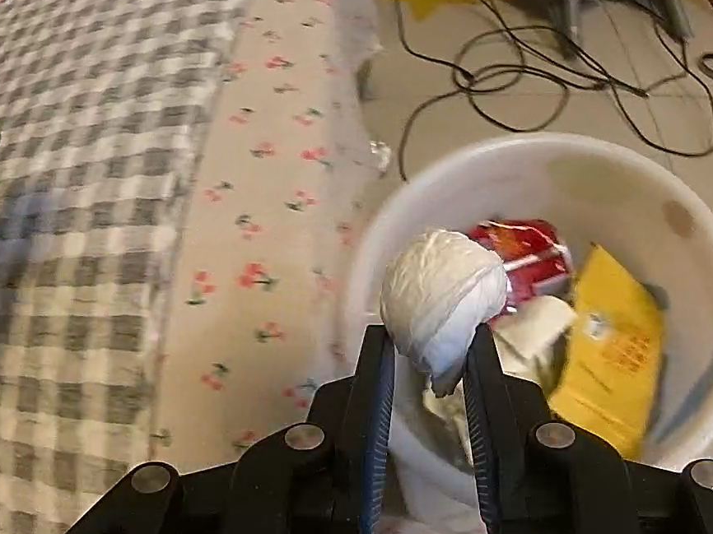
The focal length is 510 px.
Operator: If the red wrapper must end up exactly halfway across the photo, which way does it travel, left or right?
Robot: left
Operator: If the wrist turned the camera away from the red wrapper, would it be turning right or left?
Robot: left
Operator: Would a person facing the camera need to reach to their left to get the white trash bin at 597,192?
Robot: yes
